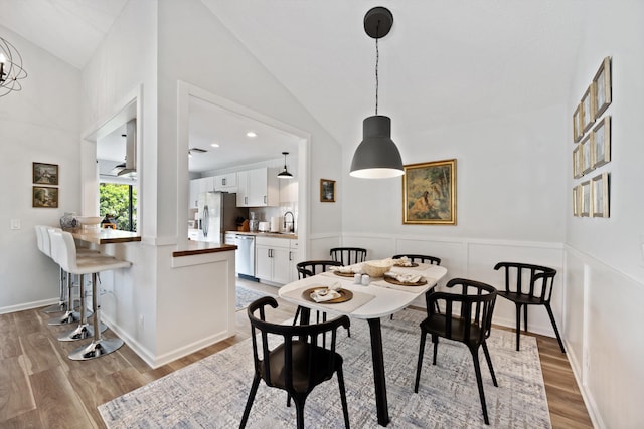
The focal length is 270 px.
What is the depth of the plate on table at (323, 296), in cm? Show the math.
Edge pixels: (302, 295), (353, 295)
True size: about 34.3 cm
Size in pixels = 353 - 302 = 51 px
Distance = focal length * true size / size in pixels = 270 * 34.3 / 51 = 181.6 cm
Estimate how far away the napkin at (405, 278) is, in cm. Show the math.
Edge pixels: (384, 275), (421, 279)
True size: about 29.9 cm
Size in pixels = sqrt((421 - 384)^2 + (279 - 275)^2) = 37 px
Distance = focal length * true size / size in pixels = 270 * 29.9 / 37 = 218.2 cm
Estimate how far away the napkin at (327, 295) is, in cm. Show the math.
Edge pixels: (310, 297), (339, 293)
True size: about 19.4 cm
Size in pixels = sqrt((339 - 310)^2 + (297 - 293)^2) = 29 px
Distance = focal length * true size / size in pixels = 270 * 19.4 / 29 = 180.6 cm
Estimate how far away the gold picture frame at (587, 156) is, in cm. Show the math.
Edge pixels: (585, 135), (586, 173)
True size: about 26.5 cm
Size in pixels = sqrt((586 - 585)^2 + (173 - 135)^2) = 38 px
Distance = focal length * true size / size in pixels = 270 * 26.5 / 38 = 188.3 cm
